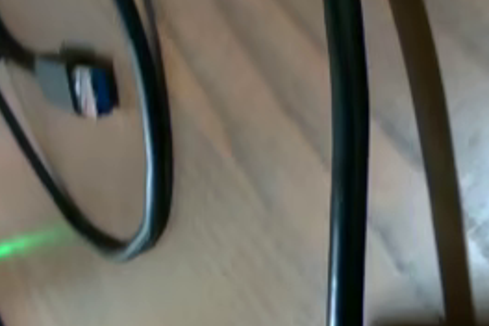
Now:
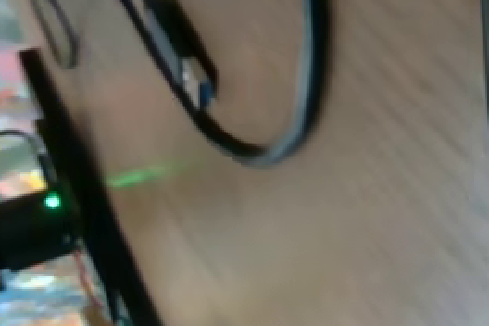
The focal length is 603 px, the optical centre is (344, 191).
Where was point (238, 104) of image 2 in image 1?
[97, 200]
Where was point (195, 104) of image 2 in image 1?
[60, 189]
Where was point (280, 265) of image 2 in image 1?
out of view
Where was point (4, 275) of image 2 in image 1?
out of view
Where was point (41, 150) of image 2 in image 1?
out of view
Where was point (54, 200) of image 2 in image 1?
out of view
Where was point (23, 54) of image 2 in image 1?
out of view
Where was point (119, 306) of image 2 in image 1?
out of view
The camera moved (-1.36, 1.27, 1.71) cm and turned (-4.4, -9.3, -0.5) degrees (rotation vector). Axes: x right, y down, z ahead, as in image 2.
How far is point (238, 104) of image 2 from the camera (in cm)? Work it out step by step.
Same point in image 1: (97, 200)
Lens distortion: small
With the camera's turn undone = (97, 200) rotated by (4.4, 9.3, 0.5) degrees = (205, 153)
Shift in y = 153 - 104 = 49 px
Pixels from centre = 153 - 191 = -38 px
Depth = (focal length * move down - pixels from centre * move ahead) / shift = (603 * 1.27 - (-38) * 1.71) / 49 = (765.81 - (-64.98)) / 49 = 830.79 / 49 = 17.0 cm
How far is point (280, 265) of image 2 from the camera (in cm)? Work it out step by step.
Same point in image 1: out of view, so can't triangulate
Depth ~ 18.2 cm
